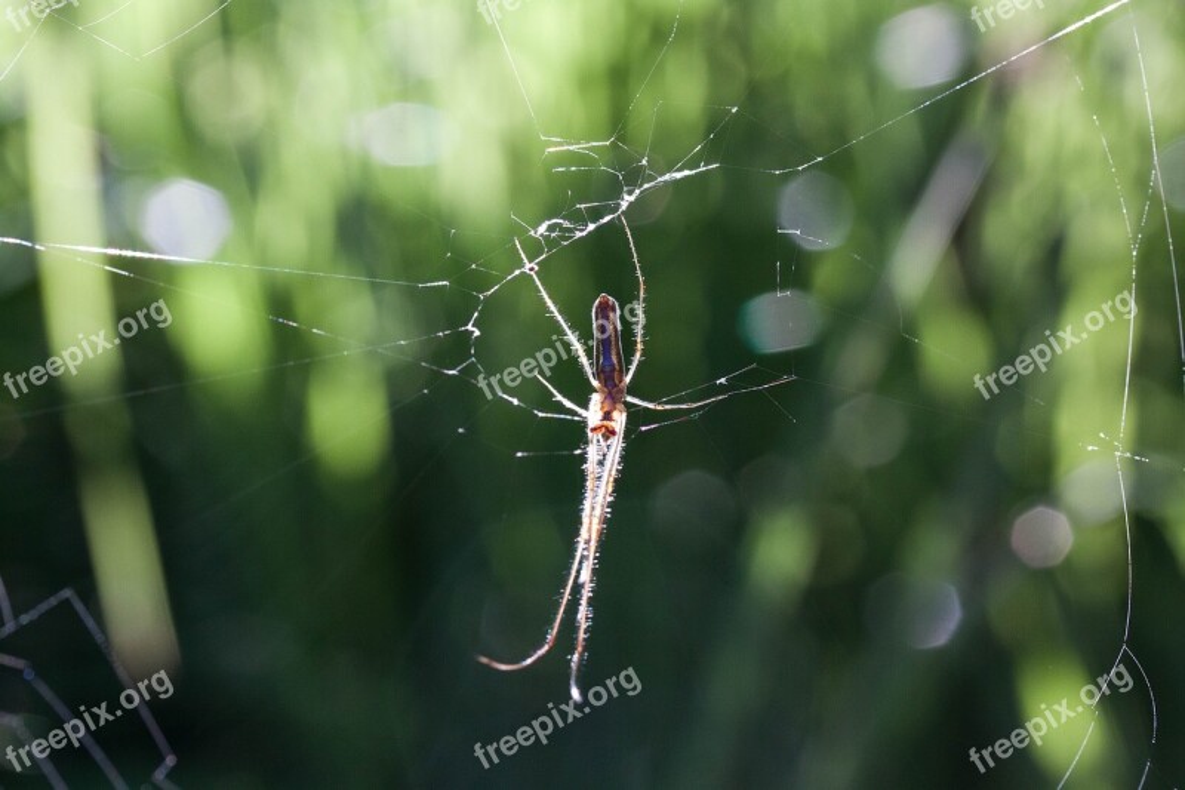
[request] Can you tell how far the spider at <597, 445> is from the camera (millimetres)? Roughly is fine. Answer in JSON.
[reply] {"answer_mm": 97}
